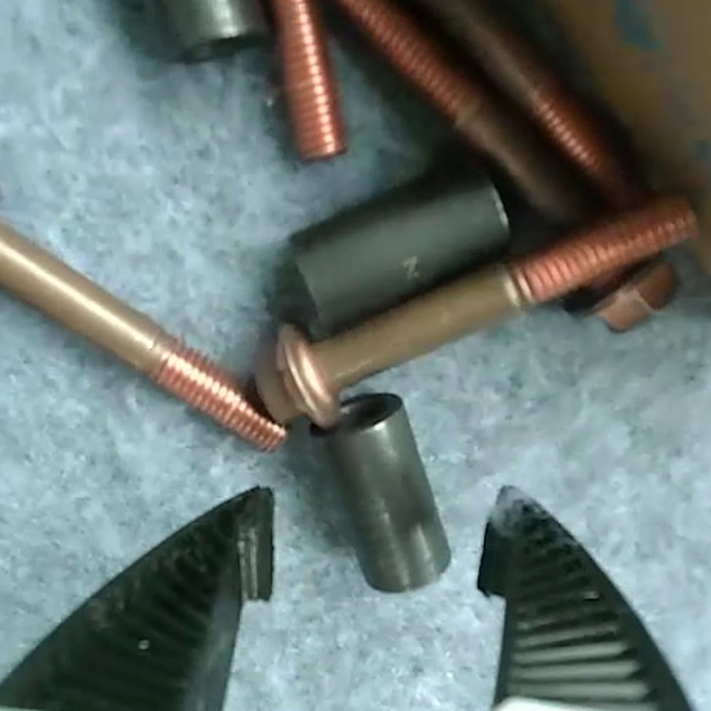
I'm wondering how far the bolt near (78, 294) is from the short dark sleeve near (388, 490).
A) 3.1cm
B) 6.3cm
B)
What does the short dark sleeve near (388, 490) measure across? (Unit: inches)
0.6in
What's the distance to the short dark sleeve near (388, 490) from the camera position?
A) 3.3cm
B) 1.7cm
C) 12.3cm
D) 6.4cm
C)
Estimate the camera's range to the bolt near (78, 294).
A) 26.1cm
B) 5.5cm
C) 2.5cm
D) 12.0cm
D)
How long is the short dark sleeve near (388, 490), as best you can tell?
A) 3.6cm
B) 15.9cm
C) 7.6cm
A)
